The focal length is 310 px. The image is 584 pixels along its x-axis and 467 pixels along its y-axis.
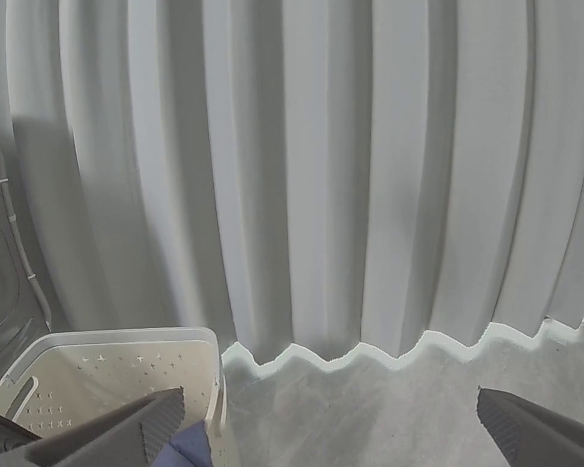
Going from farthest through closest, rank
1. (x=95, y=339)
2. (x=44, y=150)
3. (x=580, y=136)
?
(x=44, y=150) → (x=580, y=136) → (x=95, y=339)

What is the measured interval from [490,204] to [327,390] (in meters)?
0.66

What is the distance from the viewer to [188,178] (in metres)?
0.74

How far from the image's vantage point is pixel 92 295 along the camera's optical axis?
35.73 inches

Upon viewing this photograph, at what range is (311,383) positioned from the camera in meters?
0.83

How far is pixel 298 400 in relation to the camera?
778mm

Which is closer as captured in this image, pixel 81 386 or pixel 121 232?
pixel 81 386

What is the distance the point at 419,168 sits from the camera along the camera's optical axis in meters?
0.67

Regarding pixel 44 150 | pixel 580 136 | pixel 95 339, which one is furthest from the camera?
pixel 44 150

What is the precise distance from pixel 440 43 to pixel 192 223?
721 mm

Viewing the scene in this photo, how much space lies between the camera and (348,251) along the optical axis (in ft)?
2.55

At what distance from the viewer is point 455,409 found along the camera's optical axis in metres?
0.68

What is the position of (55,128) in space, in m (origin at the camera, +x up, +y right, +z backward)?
(0.285, -0.658, -0.741)

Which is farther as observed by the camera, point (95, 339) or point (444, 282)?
point (444, 282)

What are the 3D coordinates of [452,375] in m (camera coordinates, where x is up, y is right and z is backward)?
(-0.413, 0.455, -0.790)

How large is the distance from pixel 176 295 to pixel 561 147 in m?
1.15

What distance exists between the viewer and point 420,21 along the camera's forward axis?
56.1cm

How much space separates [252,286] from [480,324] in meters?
0.68

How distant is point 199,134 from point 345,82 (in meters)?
0.36

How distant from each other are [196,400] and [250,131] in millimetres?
579

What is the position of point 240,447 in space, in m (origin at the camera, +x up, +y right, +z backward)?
(-0.500, -0.129, -0.650)

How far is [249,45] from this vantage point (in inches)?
24.25

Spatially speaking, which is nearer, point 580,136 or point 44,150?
point 580,136
